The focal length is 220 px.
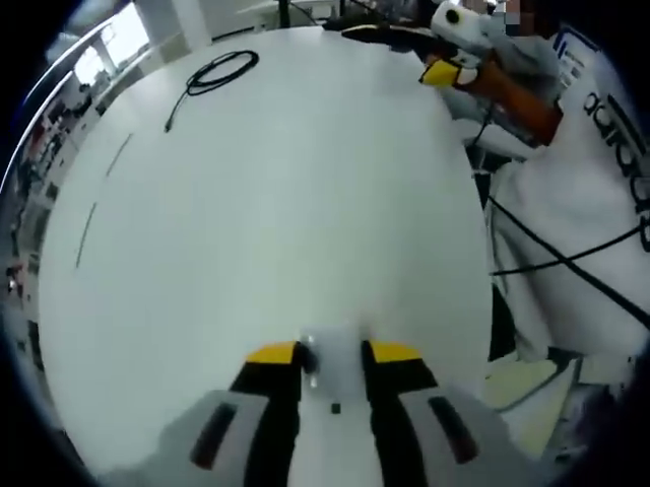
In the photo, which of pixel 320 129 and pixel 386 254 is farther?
pixel 320 129

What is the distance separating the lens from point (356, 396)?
0.418ft

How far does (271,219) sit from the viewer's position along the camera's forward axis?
6.93 inches

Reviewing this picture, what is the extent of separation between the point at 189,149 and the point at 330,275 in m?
0.237

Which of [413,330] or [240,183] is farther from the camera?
[240,183]

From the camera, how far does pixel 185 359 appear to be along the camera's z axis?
136 mm

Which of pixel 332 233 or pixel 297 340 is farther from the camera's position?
pixel 332 233

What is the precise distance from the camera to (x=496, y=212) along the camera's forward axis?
282 millimetres

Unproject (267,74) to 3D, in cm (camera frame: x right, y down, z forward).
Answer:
(-10.4, -28.3, 26.6)

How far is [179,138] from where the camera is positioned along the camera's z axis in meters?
0.224

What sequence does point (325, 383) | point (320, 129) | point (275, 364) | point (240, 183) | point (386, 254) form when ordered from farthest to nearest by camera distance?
point (320, 129) > point (240, 183) > point (386, 254) > point (325, 383) > point (275, 364)

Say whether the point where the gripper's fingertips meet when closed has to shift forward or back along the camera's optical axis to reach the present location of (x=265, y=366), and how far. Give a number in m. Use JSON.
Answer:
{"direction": "back", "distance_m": 0.044}

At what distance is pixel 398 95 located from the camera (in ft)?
0.769

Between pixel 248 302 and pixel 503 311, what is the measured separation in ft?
1.147

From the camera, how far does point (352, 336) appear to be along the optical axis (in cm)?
14.3

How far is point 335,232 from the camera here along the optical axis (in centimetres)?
17.1

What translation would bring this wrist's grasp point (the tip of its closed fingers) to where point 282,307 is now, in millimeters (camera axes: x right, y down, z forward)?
(-32, -2, 28)

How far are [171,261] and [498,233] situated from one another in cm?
44.1

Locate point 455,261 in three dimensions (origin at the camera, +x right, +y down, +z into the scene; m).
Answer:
(0.108, 0.016, 0.160)

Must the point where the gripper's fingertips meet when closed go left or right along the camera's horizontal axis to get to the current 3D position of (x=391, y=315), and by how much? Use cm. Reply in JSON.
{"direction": "right", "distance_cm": 4.9}

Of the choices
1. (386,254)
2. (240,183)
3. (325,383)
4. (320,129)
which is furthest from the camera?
(320,129)

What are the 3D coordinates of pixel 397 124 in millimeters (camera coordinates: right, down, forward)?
(79, -138, 212)

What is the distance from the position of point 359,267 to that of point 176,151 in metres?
0.274

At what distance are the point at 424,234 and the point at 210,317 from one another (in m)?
0.191

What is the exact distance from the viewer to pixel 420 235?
168 mm

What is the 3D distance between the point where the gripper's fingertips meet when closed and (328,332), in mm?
24

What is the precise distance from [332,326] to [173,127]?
364 millimetres
